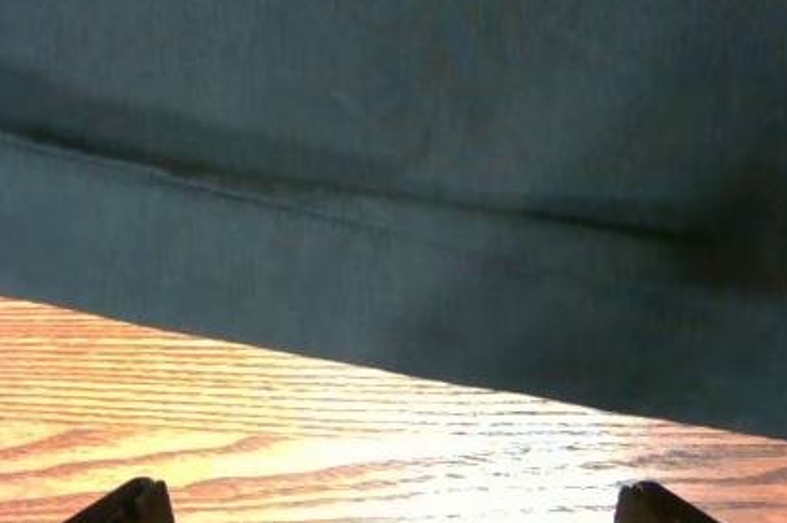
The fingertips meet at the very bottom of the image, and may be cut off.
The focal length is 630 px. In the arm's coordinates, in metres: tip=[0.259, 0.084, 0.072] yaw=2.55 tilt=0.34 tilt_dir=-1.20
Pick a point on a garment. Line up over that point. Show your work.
Garment: at (595, 174)
Where the gripper would land: (477, 346)
Error right in the picture ~ 0.027 m
Error up in the picture ~ 0.047 m
Picture right, in the arm's axes = (cos(yaw), sin(yaw)) = (cos(2.55), sin(2.55)) = (-0.830, 0.558)
Picture up, in the arm's axes = (-sin(yaw), cos(yaw)) = (-0.558, -0.830)
Move = error right * picture right + error up * picture up = 0.027 * (-0.830, 0.558) + 0.047 * (-0.558, -0.830) = (-0.049, -0.024) m
New position = tip + move = (0.259, 0.084) + (-0.049, -0.024) = (0.210, 0.060) m
Length of the move = sqrt((-0.049)**2 + (-0.024)**2) = 0.055 m
Lined up before moving (within 0.02 m)? 0.055 >= 0.02, so no
